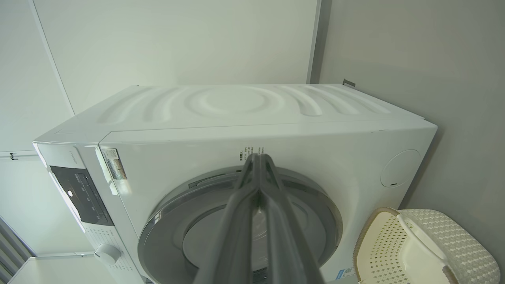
The camera sees the round knob at a depth of 38.7 cm.
The width of the round knob is 4.8 cm.
Looking through the camera, the control panel is about 33.0 cm away.
